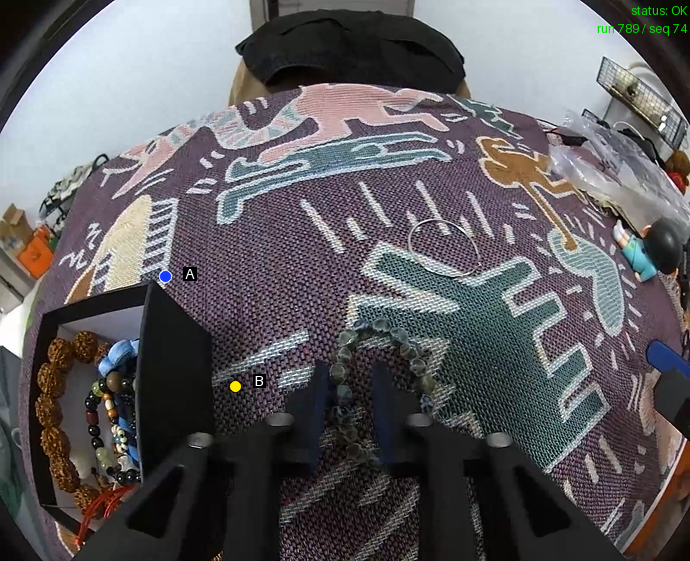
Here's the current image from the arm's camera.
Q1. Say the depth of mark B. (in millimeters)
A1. 121

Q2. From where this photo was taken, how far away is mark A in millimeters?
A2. 153

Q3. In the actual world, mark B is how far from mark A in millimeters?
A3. 98

